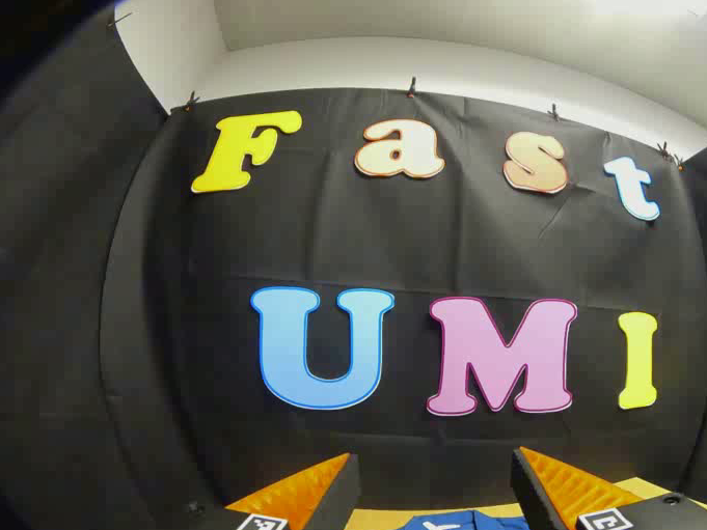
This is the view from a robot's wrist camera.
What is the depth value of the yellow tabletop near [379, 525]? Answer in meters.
0.567 meters.
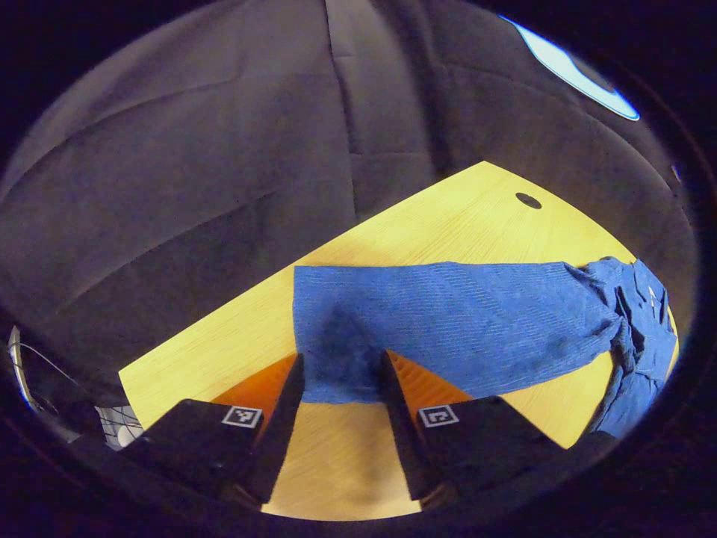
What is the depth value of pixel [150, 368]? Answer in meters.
0.137 meters.
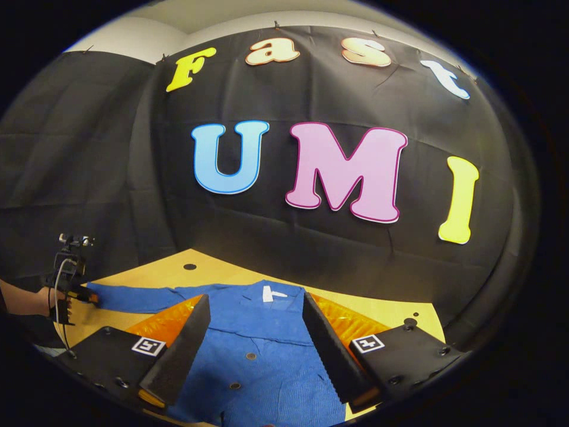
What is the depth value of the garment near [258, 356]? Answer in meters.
0.295 meters.
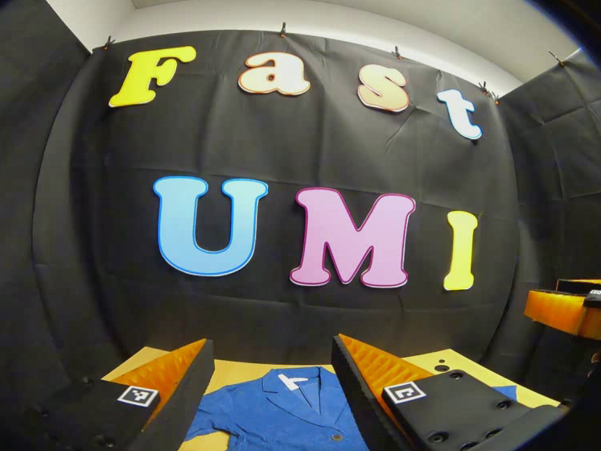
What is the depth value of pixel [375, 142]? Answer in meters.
0.749 meters.
